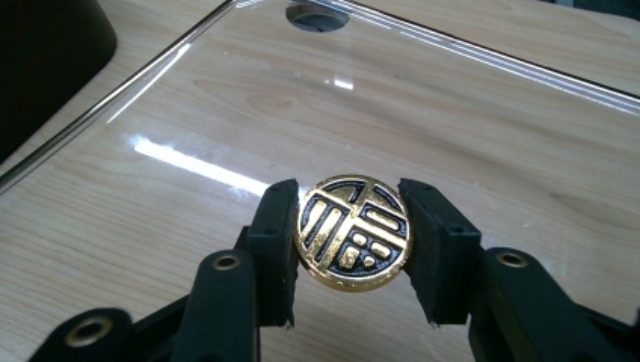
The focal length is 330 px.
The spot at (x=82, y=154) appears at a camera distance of 18 cm.
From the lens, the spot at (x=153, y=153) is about 18 cm away.
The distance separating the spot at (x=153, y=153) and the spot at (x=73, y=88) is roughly 7 cm.
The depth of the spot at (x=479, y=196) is 17 cm.
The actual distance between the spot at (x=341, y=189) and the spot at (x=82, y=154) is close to 16 cm.
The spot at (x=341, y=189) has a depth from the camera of 9 cm.
